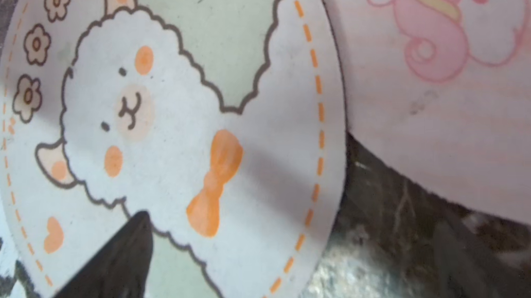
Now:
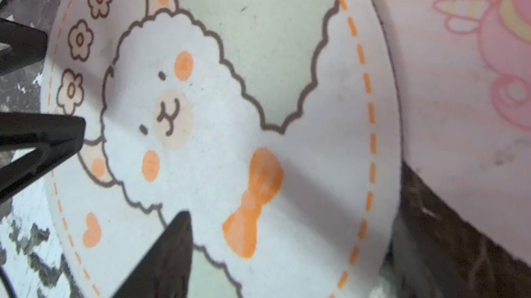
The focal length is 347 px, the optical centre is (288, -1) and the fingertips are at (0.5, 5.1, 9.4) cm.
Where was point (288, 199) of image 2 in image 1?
[247, 174]
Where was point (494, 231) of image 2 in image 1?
[412, 172]
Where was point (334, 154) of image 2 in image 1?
[287, 127]
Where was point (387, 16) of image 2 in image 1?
out of view
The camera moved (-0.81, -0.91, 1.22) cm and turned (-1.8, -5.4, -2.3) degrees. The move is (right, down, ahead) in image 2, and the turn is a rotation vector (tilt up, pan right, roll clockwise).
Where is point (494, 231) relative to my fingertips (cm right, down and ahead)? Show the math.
Match in image 1: (412, 172)
Lens distortion: small
Corrected for the turn = (412, 172) rotated by (1.8, 5.4, 2.3) degrees = (441, 170)
Shift in y = 170 − 231 = -61 px
Pixels from centre = 170 − (-1) = 171 px
Depth = (focal length × move down − pixels from centre × move ahead) ÷ shift = (347 × (-0.91) − 171 × 1.22) ÷ (-61) = (-315.77 − 208.62) ÷ (-61) = -524.39 ÷ (-61) = 8.6 cm
Right of the camera ≈ 5.1 cm
Down from the camera ≈ 5.4 cm
From the fingertips = (right, down, depth) − fingertips = (5.1, 5.4, 8.6) − (0.5, 5.1, 9.4) = (4.6, 0.3, -0.8) cm
Would closing now pinch that exact spot? maybe
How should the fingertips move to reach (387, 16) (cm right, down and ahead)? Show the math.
Match in image 1: out of view, so can't triangulate
Depth ≈ 10.6 cm
Right of the camera = (x − centre x) × depth ÷ focal length = (387 − 288) × 10.6 ÷ 347 = 3.0 cm
Down from the camera = (y − centre y) × depth ÷ focal length = (16 − (-1)) × 10.6 ÷ 347 = 0.5 cm
From the fingertips = (right, down, depth) − fingertips = (3.0, 0.5, 10.6) − (0.5, 5.1, 9.4) = (2.5, -4.6, 1.2) cm
Would closing now pinch that exact spot? no
